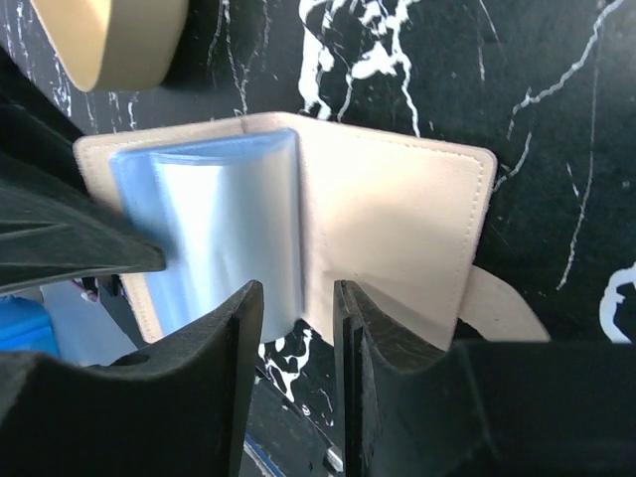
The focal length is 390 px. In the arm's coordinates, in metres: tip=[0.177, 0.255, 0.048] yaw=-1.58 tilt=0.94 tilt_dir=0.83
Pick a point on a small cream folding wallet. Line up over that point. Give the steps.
Small cream folding wallet: at (392, 206)
Going straight down, the gripper lands at: (344, 267)
Error right in the image ≈ 0.022 m
Error up in the image ≈ 0.030 m
Image right, in the arm's axes = (cos(yaw), sin(yaw)) = (cos(-1.58), sin(-1.58)) = (-0.009, -1.000)
Image up, in the arm's axes = (-sin(yaw), cos(yaw)) = (1.000, -0.009)
Move = error right × image right + error up × image up = 0.022 × (-0.009, -1.000) + 0.030 × (1.000, -0.009) = (0.030, -0.022) m
Goal = tip + move = (0.177, 0.255) + (0.030, -0.022) = (0.207, 0.233) m
Distance to move = √(0.030² + (-0.022)²) = 0.037 m
Lined up already (within 0.02 m)? 0.037 ≥ 0.02, so no
